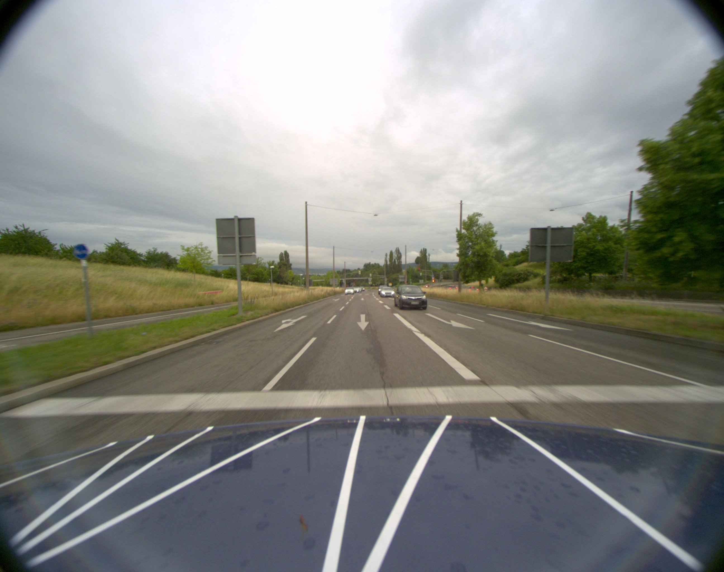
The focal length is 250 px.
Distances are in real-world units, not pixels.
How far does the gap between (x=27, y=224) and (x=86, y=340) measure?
6875cm

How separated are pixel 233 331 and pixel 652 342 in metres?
13.2

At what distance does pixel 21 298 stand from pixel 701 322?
3017cm

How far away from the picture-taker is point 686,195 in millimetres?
7357

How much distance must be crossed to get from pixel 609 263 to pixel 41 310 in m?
51.4

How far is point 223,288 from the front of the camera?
27.5 meters

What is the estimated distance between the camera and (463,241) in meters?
23.7

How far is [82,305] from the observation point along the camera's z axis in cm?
1230

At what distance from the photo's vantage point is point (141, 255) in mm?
66872

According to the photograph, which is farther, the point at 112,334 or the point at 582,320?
the point at 582,320

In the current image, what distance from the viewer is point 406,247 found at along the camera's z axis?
6424 cm

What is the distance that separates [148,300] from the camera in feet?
51.1

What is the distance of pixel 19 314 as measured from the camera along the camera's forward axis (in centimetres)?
950

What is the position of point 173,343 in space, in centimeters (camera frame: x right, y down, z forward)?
(-540, 155, 724)

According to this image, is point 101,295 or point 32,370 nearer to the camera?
point 32,370

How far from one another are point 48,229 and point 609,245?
311ft

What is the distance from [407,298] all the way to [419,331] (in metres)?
7.71

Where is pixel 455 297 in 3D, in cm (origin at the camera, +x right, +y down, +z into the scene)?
(888, 79, 2451)

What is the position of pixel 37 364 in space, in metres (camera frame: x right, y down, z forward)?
(-6.68, 1.55, 5.20)

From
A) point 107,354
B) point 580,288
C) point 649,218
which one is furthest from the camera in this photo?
point 580,288

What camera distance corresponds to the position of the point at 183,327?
9.74 metres

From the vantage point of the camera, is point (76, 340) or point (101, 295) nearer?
point (76, 340)

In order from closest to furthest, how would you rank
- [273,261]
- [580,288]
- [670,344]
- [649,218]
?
[670,344] → [649,218] → [580,288] → [273,261]
